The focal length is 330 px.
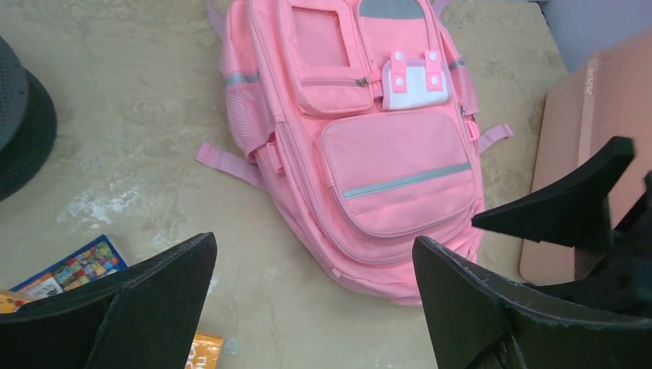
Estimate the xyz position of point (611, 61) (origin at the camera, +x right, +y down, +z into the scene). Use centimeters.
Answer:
(45.3, -20.0, 52.9)

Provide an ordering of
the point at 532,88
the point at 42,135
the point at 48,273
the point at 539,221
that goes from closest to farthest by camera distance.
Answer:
the point at 539,221
the point at 48,273
the point at 42,135
the point at 532,88

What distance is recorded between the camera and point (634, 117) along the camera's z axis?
17.73 inches

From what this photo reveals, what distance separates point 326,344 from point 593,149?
1.516ft

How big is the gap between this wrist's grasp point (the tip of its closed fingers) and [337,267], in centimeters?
22.1

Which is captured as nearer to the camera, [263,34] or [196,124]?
[263,34]

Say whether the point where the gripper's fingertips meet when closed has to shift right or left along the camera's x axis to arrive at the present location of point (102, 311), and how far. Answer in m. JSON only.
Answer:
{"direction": "left", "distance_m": 0.044}

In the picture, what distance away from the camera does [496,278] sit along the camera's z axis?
0.094 m

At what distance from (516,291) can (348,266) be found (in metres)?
0.289

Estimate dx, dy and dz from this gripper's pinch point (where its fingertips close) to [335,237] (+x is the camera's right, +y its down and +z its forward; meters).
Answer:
(0.013, 0.030, 0.203)

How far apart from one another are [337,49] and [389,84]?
80 mm

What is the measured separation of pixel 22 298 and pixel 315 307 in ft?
0.934

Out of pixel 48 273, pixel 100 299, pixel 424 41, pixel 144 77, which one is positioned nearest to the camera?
pixel 100 299

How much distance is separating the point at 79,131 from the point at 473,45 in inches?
26.01

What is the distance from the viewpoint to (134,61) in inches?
16.58

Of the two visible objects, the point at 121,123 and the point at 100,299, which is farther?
the point at 121,123

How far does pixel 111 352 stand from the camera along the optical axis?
77mm

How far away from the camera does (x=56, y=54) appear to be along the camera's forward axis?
394 millimetres

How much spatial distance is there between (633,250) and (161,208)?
1.365ft

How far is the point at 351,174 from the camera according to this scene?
1.206ft

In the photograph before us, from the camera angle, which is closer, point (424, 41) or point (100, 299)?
point (100, 299)

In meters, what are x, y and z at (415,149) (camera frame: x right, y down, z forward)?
(0.106, -0.045, 0.412)

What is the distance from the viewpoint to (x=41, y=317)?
59mm

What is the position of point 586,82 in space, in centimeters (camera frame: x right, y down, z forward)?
(42.0, -17.0, 53.8)

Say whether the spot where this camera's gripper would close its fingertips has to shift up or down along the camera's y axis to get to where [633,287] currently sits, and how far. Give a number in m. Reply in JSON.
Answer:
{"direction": "down", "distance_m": 0.025}

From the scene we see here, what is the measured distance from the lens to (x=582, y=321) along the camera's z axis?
5.4 centimetres

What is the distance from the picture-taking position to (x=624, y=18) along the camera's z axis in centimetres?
66.9
